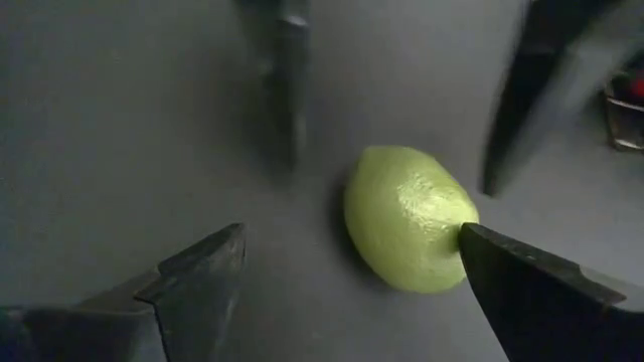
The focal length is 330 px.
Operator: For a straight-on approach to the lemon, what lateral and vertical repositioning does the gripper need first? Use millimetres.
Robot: 21 to the right, 5 up
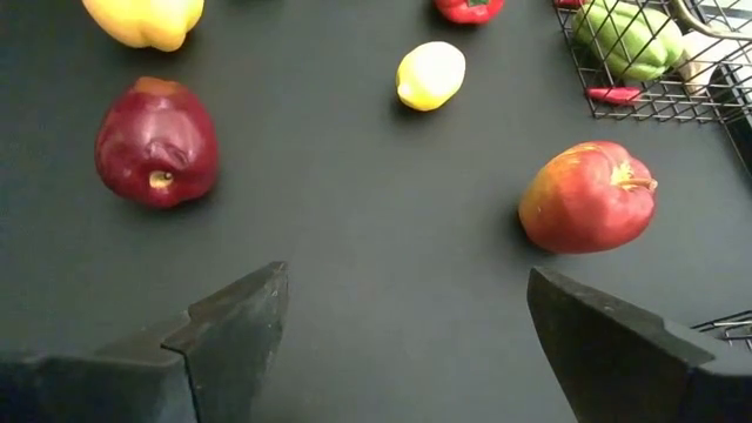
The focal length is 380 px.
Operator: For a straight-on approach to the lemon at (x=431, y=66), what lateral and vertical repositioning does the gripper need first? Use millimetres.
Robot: 31 to the right, 58 up
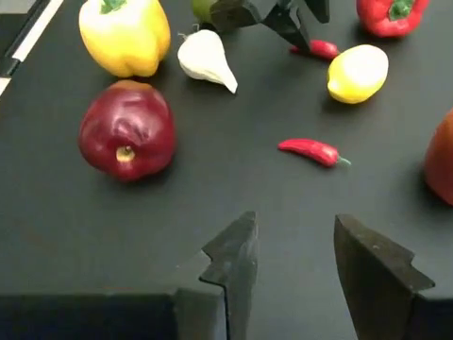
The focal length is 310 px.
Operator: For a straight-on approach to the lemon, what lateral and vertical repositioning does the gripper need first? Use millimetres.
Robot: 68 to the right, 43 up
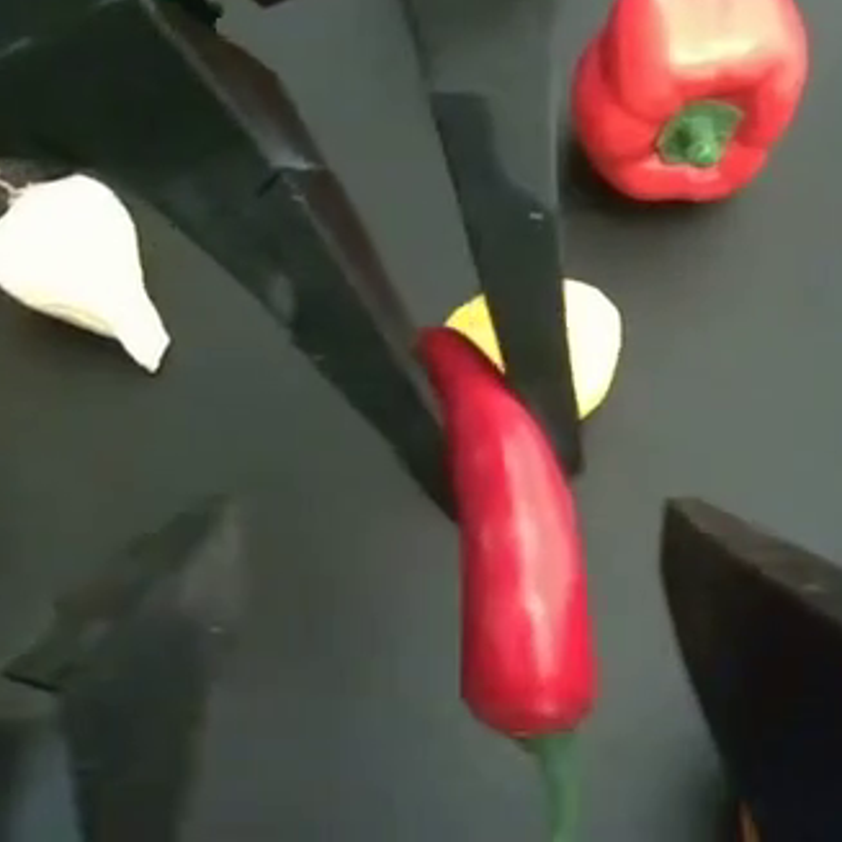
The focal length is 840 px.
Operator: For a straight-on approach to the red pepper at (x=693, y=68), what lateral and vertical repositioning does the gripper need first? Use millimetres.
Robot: 88 to the right, 56 up
